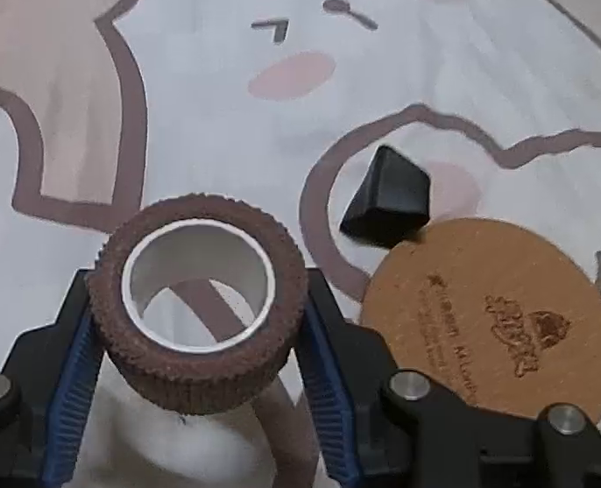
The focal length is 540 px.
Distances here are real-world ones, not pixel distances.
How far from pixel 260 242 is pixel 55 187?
12.8 centimetres

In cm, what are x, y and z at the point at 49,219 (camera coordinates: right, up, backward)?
(-9.3, 0.7, -18.6)

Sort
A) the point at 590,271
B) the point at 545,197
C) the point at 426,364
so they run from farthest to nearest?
the point at 545,197 → the point at 590,271 → the point at 426,364

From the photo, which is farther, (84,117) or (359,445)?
(84,117)

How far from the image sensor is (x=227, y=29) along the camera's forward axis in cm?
27.0

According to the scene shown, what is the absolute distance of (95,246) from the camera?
18.3cm

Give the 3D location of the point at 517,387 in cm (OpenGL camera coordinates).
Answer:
(7.0, -4.7, -15.9)

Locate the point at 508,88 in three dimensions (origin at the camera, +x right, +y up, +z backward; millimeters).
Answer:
(114, 77, -264)

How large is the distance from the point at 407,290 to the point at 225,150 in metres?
0.096

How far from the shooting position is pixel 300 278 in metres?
0.103

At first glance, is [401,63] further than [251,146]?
Yes

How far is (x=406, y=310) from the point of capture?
0.173m

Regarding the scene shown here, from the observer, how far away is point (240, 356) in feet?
0.307

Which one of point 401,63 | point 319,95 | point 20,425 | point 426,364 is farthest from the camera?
point 401,63

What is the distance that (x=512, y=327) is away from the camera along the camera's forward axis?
0.172 metres

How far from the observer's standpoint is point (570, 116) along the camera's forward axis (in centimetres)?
25.9

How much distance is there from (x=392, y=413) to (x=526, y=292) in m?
0.122

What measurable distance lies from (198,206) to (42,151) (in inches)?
5.32

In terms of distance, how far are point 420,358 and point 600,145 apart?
16.9 centimetres

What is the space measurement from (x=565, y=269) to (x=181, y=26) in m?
0.224

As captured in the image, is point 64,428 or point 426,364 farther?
point 426,364

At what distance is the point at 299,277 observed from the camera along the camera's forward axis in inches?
4.05

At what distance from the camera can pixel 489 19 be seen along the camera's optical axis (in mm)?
305
